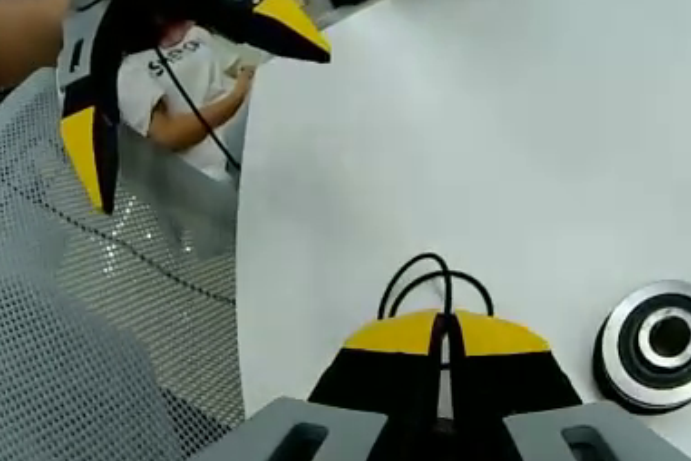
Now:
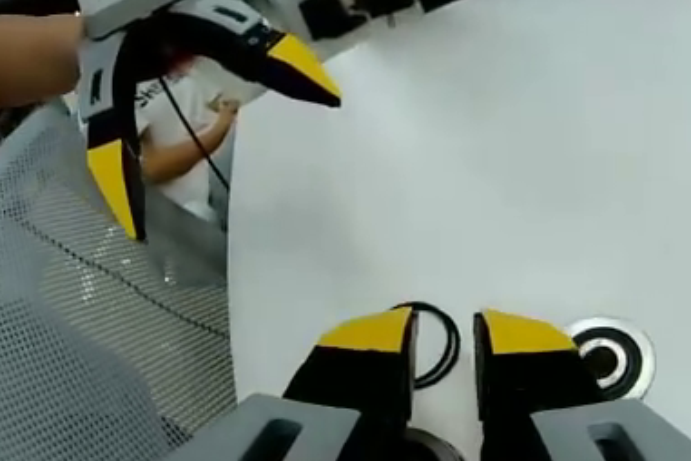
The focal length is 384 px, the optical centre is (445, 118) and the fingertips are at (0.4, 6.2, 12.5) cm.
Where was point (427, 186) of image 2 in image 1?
[451, 144]
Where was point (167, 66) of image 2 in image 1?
[160, 35]
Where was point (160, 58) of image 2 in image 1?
[153, 28]
